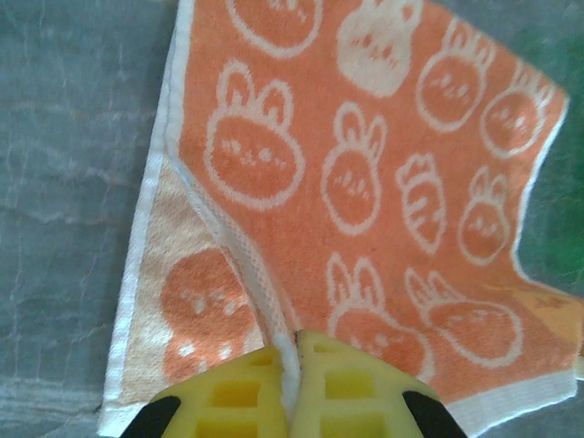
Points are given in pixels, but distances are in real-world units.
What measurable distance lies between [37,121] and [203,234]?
0.077 metres

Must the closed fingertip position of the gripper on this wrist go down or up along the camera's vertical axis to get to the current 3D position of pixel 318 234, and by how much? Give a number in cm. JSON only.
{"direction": "up", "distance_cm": 2.8}

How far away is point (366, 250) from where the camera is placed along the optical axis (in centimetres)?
19.2

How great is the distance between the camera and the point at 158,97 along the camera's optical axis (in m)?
0.155

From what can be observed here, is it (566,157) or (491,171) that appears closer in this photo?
(491,171)

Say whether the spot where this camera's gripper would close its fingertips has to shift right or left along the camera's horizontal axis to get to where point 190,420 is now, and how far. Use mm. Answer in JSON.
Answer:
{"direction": "left", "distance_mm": 17}

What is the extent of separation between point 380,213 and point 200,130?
104 mm

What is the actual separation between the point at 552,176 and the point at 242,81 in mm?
262

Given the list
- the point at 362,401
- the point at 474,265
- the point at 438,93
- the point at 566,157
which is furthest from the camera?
the point at 566,157

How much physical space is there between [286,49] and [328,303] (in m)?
0.124

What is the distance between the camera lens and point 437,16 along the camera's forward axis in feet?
0.675

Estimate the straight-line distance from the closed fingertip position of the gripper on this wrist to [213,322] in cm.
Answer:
8.0

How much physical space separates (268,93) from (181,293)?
3.92 inches

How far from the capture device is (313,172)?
17.7 centimetres

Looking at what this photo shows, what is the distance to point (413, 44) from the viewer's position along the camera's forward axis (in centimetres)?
20.1

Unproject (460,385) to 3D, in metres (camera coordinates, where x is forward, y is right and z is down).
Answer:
(0.160, 0.078, 0.075)

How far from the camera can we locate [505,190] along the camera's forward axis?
0.248 metres

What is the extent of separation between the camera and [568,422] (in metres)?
0.316

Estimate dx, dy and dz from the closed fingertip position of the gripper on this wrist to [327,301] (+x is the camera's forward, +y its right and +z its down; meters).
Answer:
(0.084, 0.018, 0.006)

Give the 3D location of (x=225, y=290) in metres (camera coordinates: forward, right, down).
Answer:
(0.164, -0.028, 0.032)

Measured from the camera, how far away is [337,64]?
18.2cm

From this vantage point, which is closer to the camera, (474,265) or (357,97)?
(357,97)

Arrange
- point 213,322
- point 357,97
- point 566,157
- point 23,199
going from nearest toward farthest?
point 23,199 < point 213,322 < point 357,97 < point 566,157

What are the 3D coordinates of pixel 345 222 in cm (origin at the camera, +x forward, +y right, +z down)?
(18.6, 3.0, 0.1)

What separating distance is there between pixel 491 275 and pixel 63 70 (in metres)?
0.262

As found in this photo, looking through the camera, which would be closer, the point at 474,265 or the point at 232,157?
the point at 232,157

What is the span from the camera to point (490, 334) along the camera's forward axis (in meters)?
0.175
